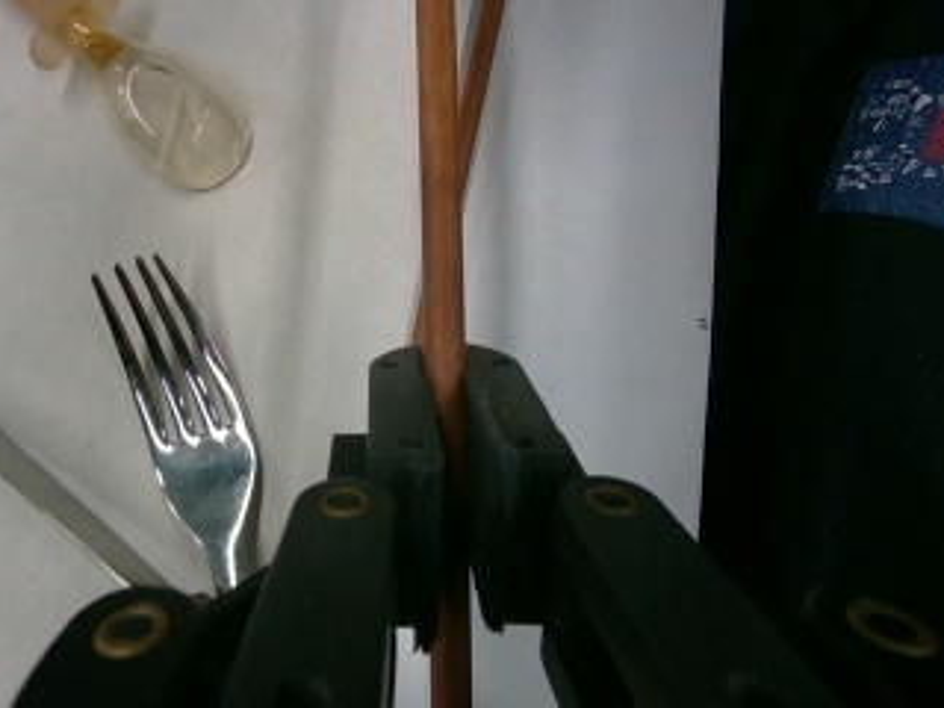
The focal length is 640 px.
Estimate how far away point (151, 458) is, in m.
0.150
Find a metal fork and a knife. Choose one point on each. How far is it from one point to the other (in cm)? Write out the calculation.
Metal fork: at (193, 414), depth ~ 15.1 cm
Knife: at (10, 461), depth ~ 15.0 cm
Gap in the image plane ~ 4.5 cm
Depth gap = 15.1 - 15.0 = 0.1 cm
Total distance = sqrt(gap in the image plane**2 + depth gap**2) = sqrt(4.5**2 + 0.1**2) = 4.5 cm
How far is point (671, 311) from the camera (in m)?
0.154
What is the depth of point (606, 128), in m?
0.165
